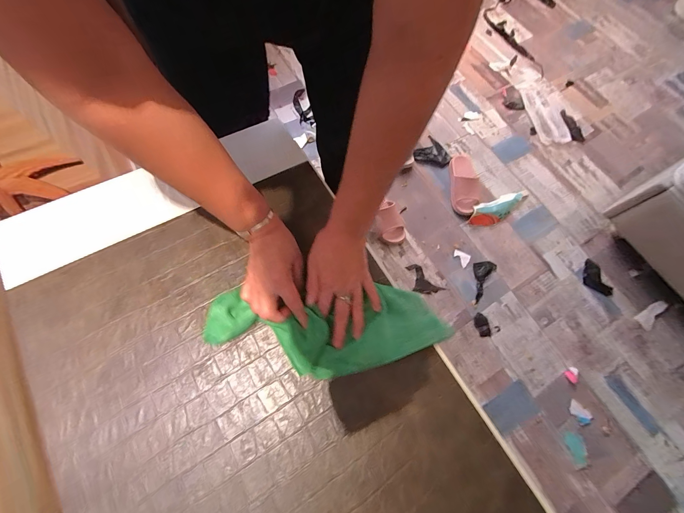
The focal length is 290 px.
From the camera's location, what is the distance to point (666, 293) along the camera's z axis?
93.4cm

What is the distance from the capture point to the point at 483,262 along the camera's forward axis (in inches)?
39.29

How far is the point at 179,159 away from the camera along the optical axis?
301 mm

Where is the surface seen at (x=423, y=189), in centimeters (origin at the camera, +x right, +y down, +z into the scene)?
(31.1, -25.3, 109.9)

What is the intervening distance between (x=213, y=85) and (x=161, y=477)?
560 mm

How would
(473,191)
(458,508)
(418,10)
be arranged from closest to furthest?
(418,10), (458,508), (473,191)

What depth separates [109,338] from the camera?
403 millimetres

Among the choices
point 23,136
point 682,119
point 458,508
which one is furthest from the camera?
point 682,119

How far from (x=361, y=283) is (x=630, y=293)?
1076mm

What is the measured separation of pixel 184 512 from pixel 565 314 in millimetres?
1108

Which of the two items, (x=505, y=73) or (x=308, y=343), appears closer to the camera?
(x=308, y=343)

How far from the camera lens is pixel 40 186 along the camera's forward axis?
617 millimetres

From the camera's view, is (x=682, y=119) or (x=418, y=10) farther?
(x=682, y=119)

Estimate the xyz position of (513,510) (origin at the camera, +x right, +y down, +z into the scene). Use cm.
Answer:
(21.1, 31.3, 35.8)

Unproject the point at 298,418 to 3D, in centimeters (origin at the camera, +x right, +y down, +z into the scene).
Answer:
(-5.9, 21.6, 38.7)

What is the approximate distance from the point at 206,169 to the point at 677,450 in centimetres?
135.4

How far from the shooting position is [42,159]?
1.865 feet

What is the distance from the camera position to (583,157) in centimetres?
120.4

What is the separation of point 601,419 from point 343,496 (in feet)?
2.920

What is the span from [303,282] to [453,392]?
0.261m

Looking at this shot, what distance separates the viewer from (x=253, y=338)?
418mm

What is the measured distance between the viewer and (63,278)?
42.4cm

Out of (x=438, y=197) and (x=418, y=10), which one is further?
(x=438, y=197)
